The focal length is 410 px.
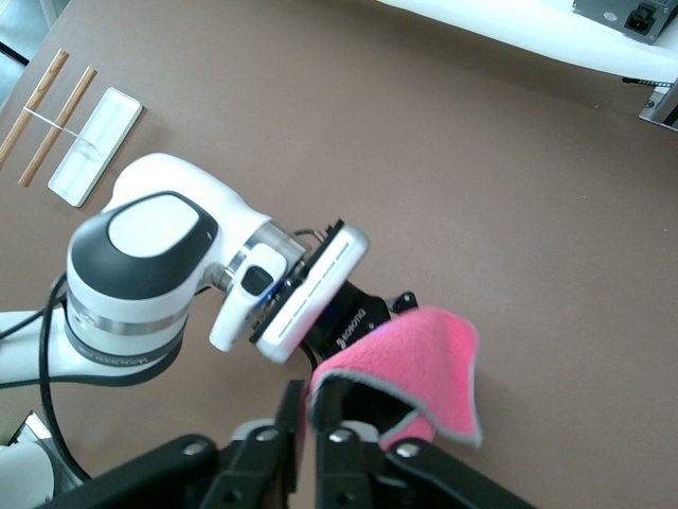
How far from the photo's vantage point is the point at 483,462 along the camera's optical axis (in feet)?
1.612

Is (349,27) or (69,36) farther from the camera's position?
(69,36)

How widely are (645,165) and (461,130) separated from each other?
23.6 centimetres

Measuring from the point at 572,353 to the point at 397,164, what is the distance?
1.127ft

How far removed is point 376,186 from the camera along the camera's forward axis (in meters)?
0.618

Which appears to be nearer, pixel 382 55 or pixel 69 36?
pixel 382 55

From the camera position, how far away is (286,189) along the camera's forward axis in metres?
0.666

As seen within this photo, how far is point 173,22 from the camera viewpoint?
84.5cm

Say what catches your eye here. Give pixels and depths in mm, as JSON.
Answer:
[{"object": "rack", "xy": [58, 126], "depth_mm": 731}]

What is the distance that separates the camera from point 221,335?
0.356 m

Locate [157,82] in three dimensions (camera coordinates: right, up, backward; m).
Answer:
(-0.371, 0.350, -0.819)

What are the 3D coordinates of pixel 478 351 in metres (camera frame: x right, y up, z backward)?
(0.174, -0.122, -0.522)

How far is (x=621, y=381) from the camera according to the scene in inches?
18.42

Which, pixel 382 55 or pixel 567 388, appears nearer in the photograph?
pixel 567 388

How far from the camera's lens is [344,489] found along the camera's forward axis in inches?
3.49

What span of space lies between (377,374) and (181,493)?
3.37 inches

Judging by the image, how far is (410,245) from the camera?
581 millimetres

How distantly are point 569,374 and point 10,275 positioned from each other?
100.8 centimetres
